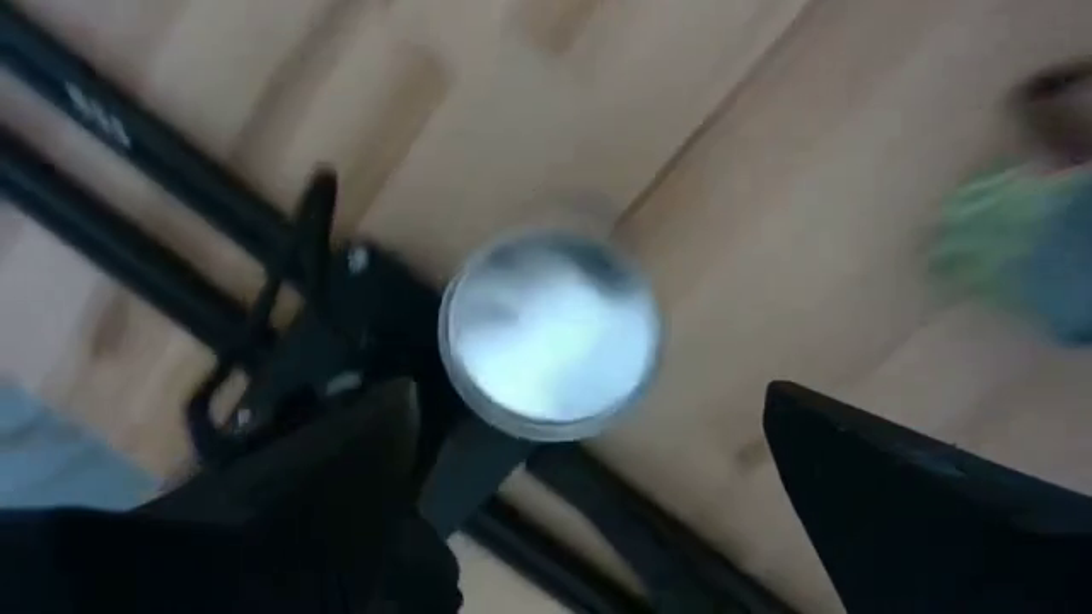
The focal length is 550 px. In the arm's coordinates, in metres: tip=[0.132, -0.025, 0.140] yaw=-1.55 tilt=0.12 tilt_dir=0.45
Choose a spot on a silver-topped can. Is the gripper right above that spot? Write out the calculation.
Silver-topped can: at (551, 333)
Where the gripper would land: (593, 318)
Gap right in the picture ≈ -0.014 m
Gap up in the picture ≈ -0.006 m
Picture right, in the arm's axes = (cos(yaw), sin(yaw)) = (cos(-1.55), sin(-1.55)) = (0.021, -1.000)
Picture up, in the arm's axes = (-sin(yaw), cos(yaw)) = (1.000, 0.021)
Move = gap right * picture right + gap up * picture up = -0.014 * (0.021, -1.000) + (-0.006) * (1.000, 0.021) = (-0.006, 0.014) m
Target = tip + move = (0.132, -0.025) + (-0.006, 0.014) = (0.126, -0.011) m
Distance to move = sqrt((-0.006)^2 + 0.014^2) = 0.015 m
Lined up (within 0.02 m)? 0.015 < 0.02, so yes
